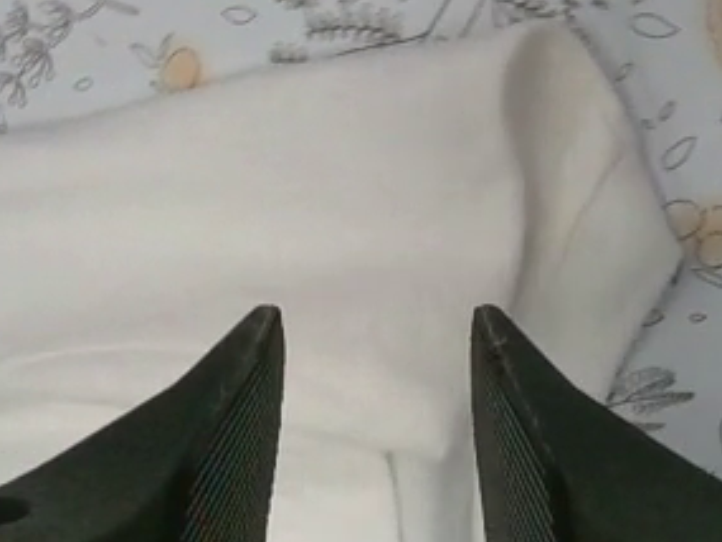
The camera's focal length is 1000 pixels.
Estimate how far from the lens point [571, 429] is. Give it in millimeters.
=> Depth: 97 mm.
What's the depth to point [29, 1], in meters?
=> It's roughly 0.289 m from the lens.
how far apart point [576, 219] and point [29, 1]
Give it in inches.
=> My estimate is 6.9 in.
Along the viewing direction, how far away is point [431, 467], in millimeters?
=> About 241 mm from the camera.
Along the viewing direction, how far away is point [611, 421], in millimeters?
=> Depth: 100 mm.
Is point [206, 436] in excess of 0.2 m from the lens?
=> no
